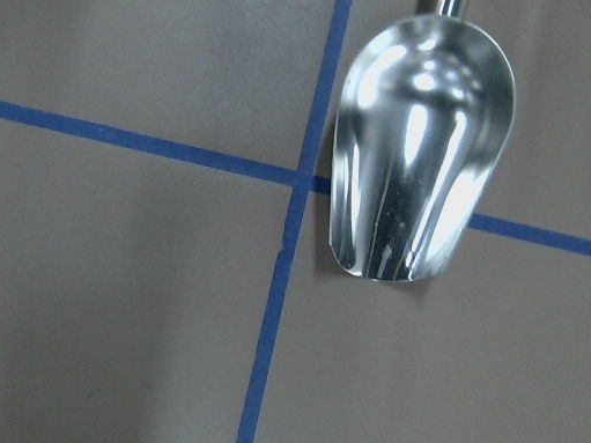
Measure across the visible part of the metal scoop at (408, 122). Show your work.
Actual size: about 9.2 cm
Edge pixels: (339, 106), (503, 145)
Size in the image = sqrt((503 - 339)^2 + (145 - 106)^2) = 169 px
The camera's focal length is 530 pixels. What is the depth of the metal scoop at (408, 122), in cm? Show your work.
Distance = focal length * actual size / size in the image = 530 * 9.2 / 169 = 28.9 cm
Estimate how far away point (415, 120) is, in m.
0.291
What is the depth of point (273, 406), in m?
0.312
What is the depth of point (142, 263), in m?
0.311
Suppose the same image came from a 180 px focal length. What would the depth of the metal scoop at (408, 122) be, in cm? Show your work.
Distance = focal length * actual size / size in the image = 180 * 9.2 / 169 = 9.8 cm
